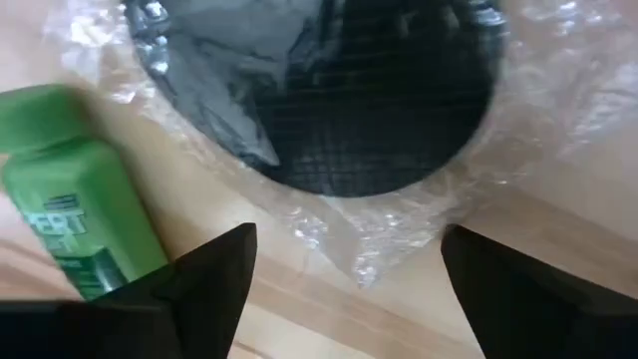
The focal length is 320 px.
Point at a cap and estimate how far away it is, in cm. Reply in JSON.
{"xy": [41, 123], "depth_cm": 10.2}
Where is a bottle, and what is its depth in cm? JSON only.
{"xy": [67, 184], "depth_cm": 10.6}
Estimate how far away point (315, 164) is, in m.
0.099
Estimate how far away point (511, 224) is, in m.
0.102
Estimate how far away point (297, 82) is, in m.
0.087
